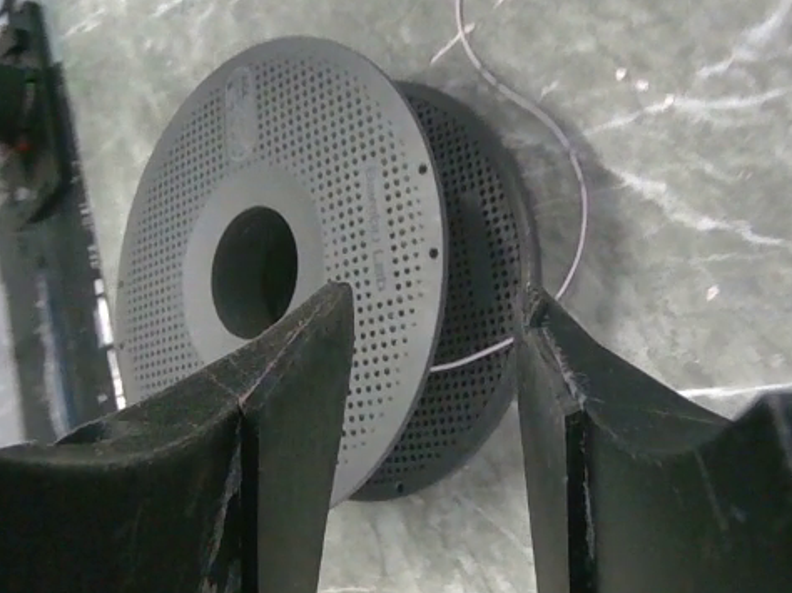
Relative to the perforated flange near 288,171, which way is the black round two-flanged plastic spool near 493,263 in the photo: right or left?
right
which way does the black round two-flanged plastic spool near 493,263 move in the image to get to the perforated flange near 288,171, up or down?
up
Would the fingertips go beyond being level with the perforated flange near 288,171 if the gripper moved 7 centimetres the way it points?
no
